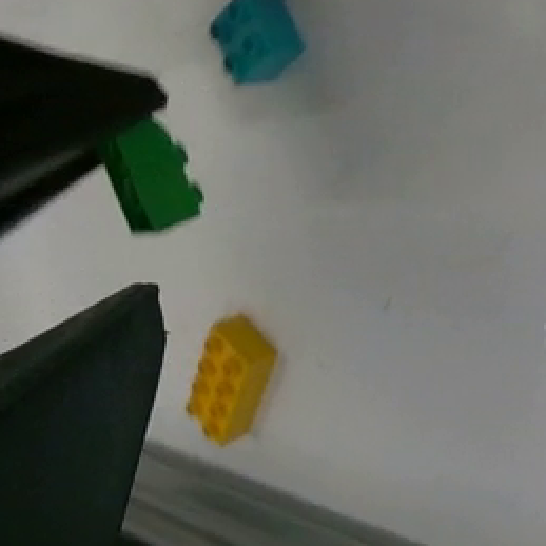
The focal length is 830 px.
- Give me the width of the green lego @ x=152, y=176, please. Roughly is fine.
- 0.03 metres
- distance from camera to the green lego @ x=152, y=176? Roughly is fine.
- 0.31 metres
